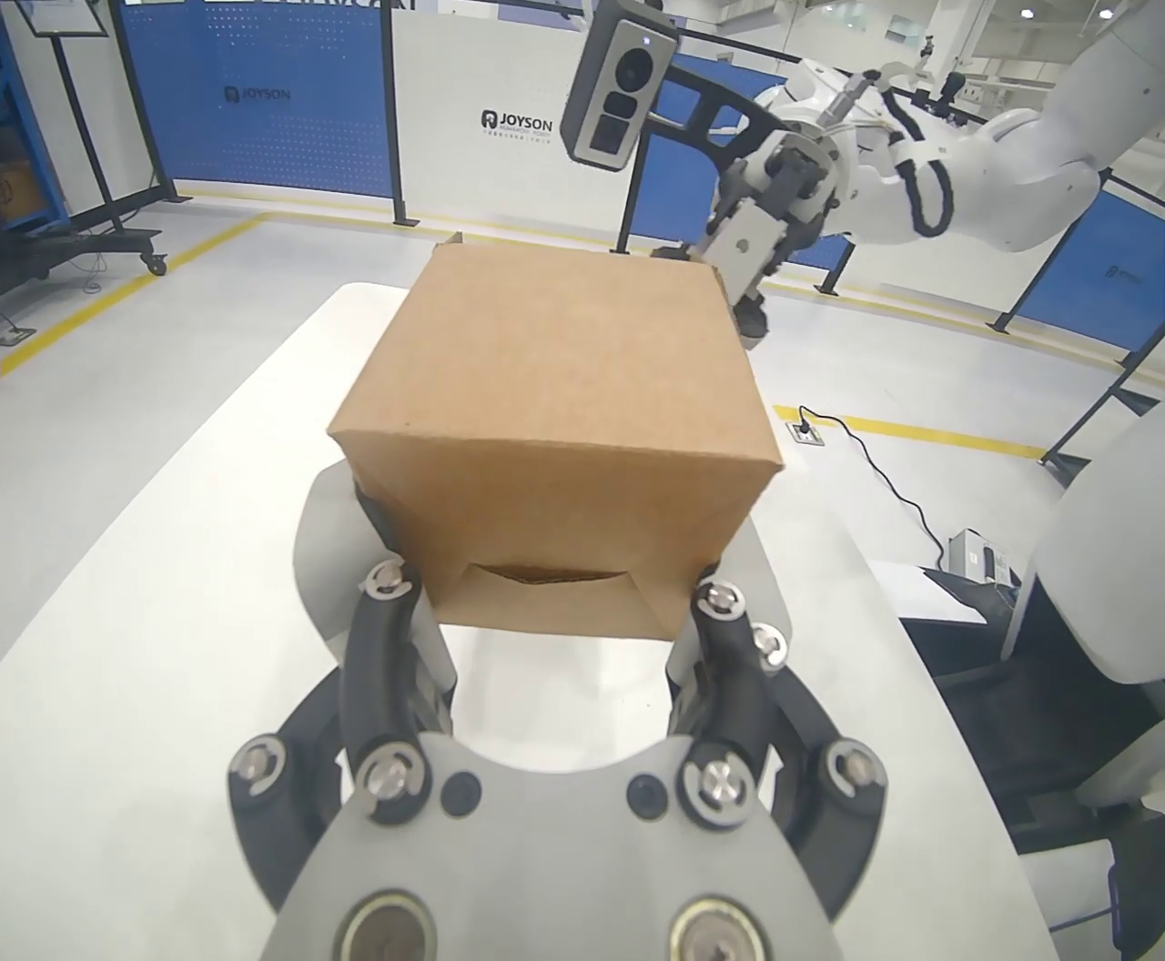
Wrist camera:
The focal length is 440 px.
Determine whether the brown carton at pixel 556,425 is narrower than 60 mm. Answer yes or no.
No.

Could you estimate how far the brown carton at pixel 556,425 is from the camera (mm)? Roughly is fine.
77 mm.

